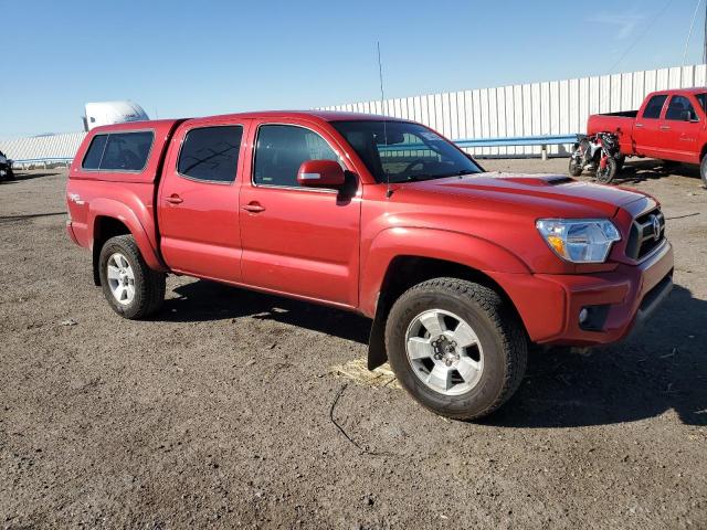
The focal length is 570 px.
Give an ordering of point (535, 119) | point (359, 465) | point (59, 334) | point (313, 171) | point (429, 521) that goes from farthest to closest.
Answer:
point (535, 119)
point (59, 334)
point (313, 171)
point (359, 465)
point (429, 521)

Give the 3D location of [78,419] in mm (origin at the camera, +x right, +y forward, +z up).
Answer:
(-1735, 3607, -974)

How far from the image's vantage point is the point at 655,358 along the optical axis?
409cm

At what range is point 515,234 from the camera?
3072 millimetres

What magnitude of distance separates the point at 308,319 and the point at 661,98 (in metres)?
10.8

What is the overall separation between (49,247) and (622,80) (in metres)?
16.0

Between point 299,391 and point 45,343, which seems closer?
point 299,391

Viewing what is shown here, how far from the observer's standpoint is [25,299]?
647 cm

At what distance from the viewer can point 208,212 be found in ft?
14.9

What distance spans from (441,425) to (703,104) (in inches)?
441

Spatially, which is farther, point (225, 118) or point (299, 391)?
point (225, 118)

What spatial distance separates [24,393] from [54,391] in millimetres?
203

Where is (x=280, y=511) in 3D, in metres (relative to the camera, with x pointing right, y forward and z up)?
(-0.34, 2.64, -1.14)

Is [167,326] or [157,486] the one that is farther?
[167,326]

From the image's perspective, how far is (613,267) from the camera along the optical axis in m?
3.07

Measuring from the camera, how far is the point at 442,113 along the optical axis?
22438 mm

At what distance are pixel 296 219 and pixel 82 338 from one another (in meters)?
2.52

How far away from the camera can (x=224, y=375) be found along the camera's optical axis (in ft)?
13.8

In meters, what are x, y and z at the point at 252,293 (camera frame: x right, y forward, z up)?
(-1.14, 6.41, -0.32)

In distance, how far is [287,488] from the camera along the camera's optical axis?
281cm

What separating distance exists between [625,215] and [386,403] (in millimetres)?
1818

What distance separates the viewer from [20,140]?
4716 centimetres

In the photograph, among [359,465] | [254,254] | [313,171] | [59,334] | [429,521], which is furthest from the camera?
[59,334]
